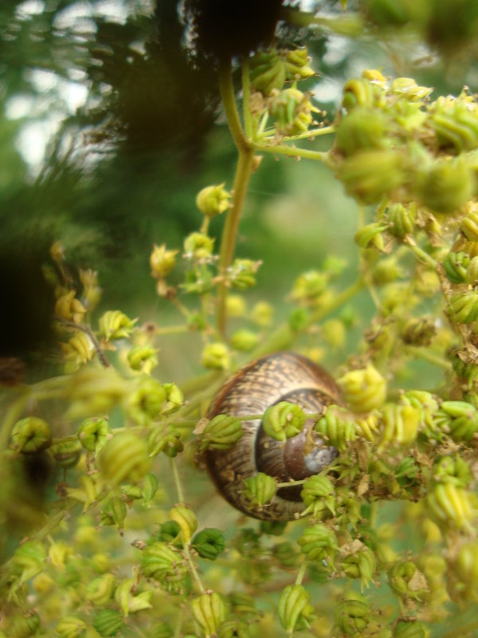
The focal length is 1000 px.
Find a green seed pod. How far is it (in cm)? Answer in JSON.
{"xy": [372, 175], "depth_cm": 9.8}
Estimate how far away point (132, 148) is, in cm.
13.5
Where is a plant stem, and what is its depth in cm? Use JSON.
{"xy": [295, 152], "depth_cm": 12.3}
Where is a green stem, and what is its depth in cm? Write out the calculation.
Location: (246, 100)
Opposite edges: (244, 57), (248, 139)
Apparent size = √((248 - 244)² + (139 - 57)²) = 82 px
Physical size ≈ 1.0 cm
Depth = focal length × physical size / apparent size = 1000 × 1.0 / 82 = 12.2 cm
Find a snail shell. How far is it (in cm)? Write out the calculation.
Location: (266, 448)
Opposite edges: (253, 517), (290, 352)
Apparent size = √((290 - 253)² + (517 - 352)²) = 169 px
Physical size ≈ 2.3 cm
Depth = focal length × physical size / apparent size = 1000 × 2.3 / 169 = 13.6 cm
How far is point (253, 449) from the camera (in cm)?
13.8
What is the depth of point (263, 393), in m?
0.141
